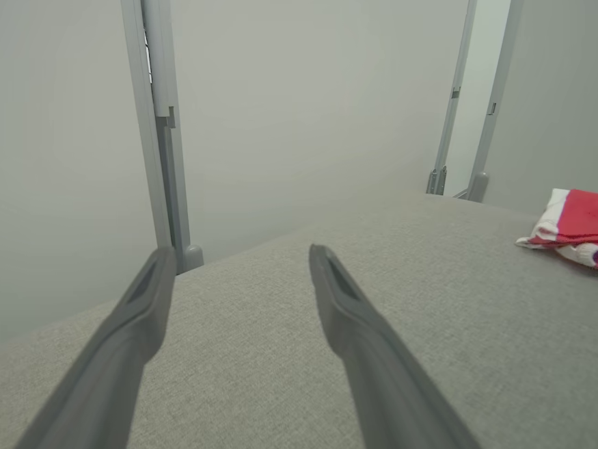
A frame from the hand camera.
Work out which of pixel [320, 348] and pixel [158, 7] is closer to the camera.
Answer:
Pixel [320, 348].
Work out which of pixel [398, 146] and pixel [259, 420] is closer to the camera.
Answer:
Pixel [259, 420].
Work out which of pixel [447, 246] and pixel [450, 108] is closer to the camera.
Answer:
Pixel [447, 246].
Checking: how far is pixel [531, 309] from my camera right now?
Answer:
286 mm.
Taking depth into account, what's the distance between pixel [158, 7] and pixel [259, 420]?
Answer:
548 mm.
Measure pixel [450, 108] to pixel [531, 309], straight line.
Answer:
1071 mm.
